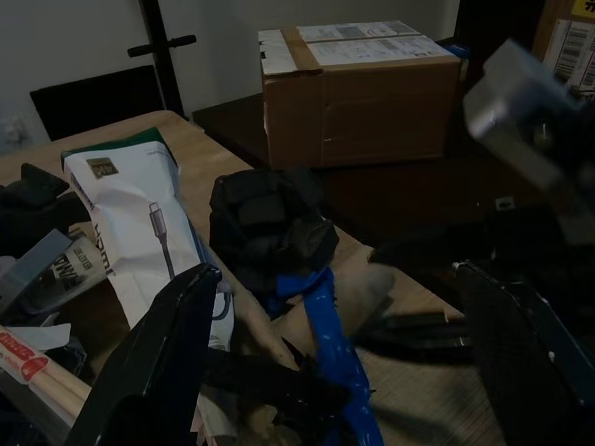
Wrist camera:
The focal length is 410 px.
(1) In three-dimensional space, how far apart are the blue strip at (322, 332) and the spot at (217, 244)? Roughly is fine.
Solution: 11 cm
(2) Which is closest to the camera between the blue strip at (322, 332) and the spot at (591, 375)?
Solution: the spot at (591, 375)
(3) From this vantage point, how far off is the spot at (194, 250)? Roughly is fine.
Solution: 23 cm
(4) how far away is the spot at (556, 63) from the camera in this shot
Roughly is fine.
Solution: 58 cm
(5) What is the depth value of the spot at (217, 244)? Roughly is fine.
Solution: 28 cm
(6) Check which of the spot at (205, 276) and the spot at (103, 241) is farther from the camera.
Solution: the spot at (103, 241)
